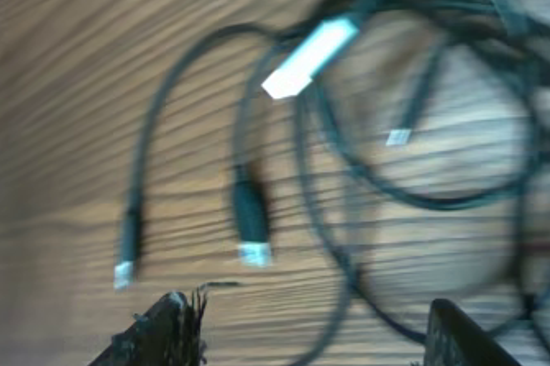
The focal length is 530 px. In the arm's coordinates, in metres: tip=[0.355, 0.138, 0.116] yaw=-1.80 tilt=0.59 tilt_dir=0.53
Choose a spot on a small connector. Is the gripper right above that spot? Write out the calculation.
Small connector: pixel (335, 32)
Spot straight below the gripper: (455, 215)
Gap right in the picture ≈ -0.023 m
Gap up in the picture ≈ 0.062 m
Picture right, in the arm's axes = (cos(yaw), sin(yaw)) = (cos(-1.80), sin(-1.80)) = (-0.227, -0.974)
Picture up, in the arm's axes = (-sin(yaw), cos(yaw)) = (0.974, -0.227)
Move = gap right × picture right + gap up × picture up = -0.023 × (-0.227, -0.974) + 0.062 × (0.974, -0.227) = (0.066, 0.008) m
Goal = tip + move = (0.355, 0.138) + (0.066, 0.008) = (0.421, 0.146) m
Distance to move = √(0.066² + 0.008²) = 0.066 m
Lined up (within 0.02 m)? 0.066 ≥ 0.02, so no
